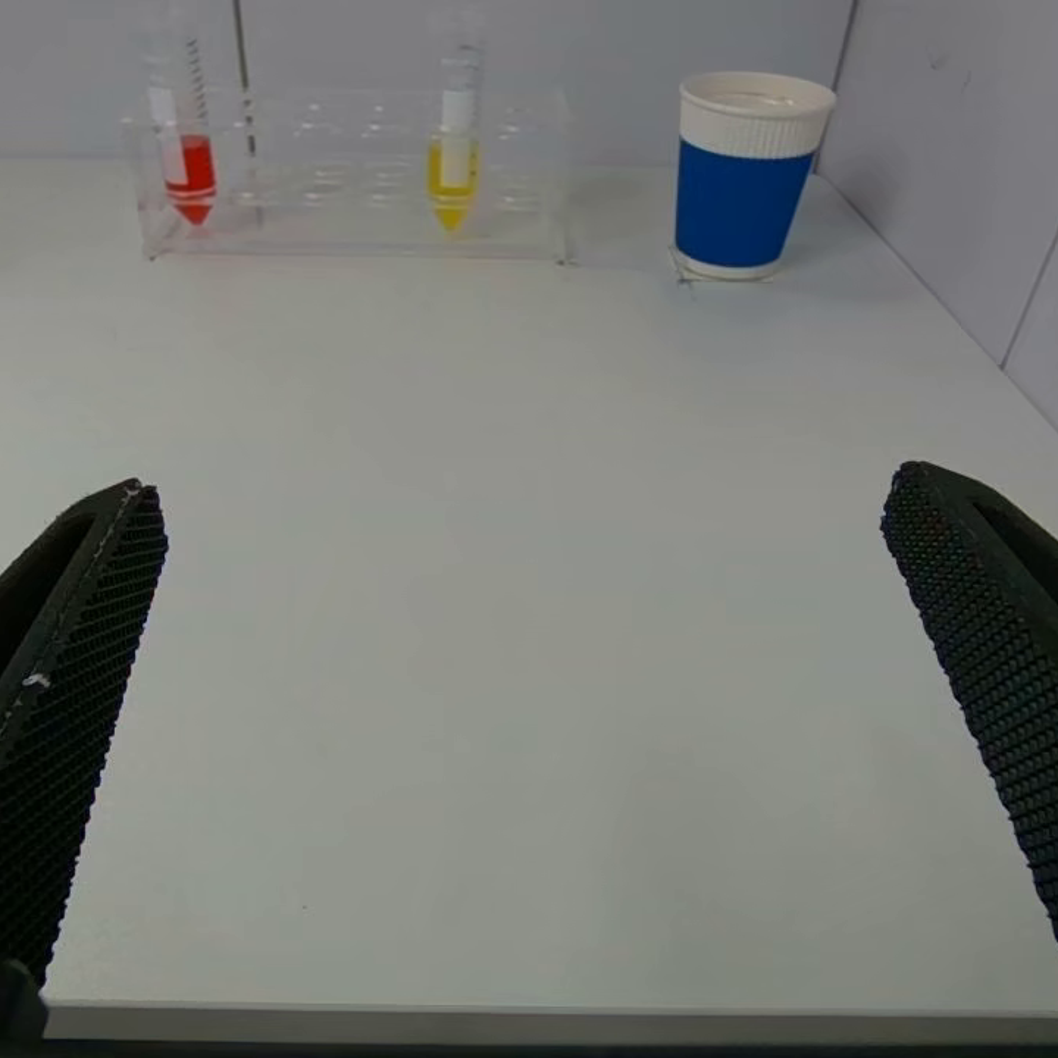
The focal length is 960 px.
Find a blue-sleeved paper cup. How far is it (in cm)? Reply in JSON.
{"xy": [754, 115], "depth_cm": 45.6}
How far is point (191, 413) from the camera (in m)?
0.40
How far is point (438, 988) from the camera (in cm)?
21.2
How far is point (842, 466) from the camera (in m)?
0.38
